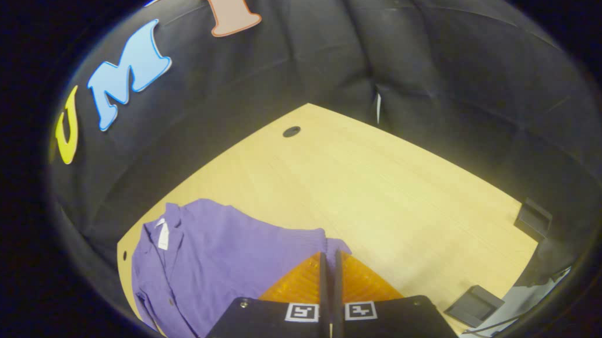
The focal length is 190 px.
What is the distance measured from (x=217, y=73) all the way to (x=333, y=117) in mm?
374

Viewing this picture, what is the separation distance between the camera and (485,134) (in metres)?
0.317

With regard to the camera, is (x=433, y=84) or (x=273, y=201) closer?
(x=273, y=201)

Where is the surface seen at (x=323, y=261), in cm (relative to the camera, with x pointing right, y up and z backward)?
(1.4, -7.7, -12.2)

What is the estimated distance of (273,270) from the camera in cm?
21.1

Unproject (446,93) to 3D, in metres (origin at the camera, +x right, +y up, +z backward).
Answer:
(0.393, 0.251, -0.365)

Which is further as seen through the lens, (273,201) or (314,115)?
(314,115)

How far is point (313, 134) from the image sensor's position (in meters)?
0.440

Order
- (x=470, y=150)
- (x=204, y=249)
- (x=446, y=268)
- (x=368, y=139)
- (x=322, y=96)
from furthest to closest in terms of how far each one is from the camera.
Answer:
(x=322, y=96), (x=470, y=150), (x=368, y=139), (x=204, y=249), (x=446, y=268)

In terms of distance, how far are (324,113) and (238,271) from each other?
47.8 cm

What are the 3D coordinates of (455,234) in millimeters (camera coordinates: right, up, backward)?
(189, -94, -160)

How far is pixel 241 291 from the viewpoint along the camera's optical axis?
196mm

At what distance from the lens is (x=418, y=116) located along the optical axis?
50.2 centimetres

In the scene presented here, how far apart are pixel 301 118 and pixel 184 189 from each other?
430 mm

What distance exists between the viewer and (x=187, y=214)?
0.358 metres

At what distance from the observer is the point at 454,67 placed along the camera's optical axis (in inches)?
11.29

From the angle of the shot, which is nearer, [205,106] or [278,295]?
[278,295]

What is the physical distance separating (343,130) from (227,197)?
30.9 centimetres

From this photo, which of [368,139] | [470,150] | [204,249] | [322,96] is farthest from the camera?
[322,96]

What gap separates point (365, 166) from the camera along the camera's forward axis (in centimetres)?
30.6

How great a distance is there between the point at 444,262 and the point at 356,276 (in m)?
0.147

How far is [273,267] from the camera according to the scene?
21.5 centimetres

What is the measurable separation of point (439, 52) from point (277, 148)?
524 mm
